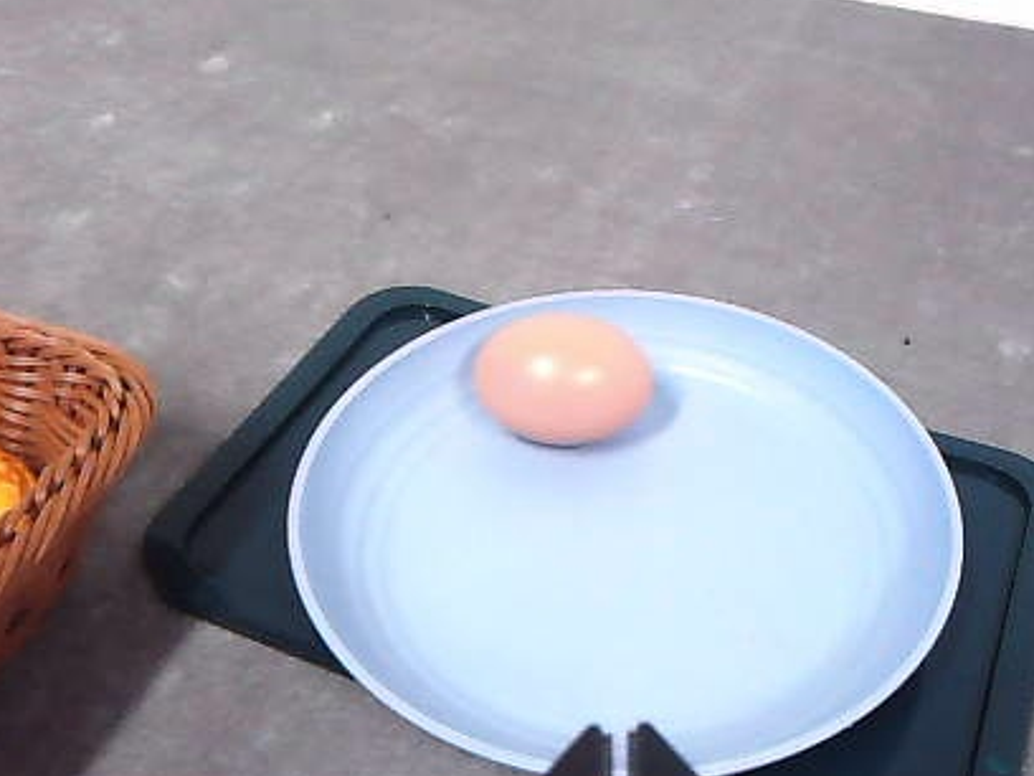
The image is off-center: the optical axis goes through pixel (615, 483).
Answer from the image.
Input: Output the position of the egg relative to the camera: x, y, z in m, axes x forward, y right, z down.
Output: 0.361, -0.017, -0.033
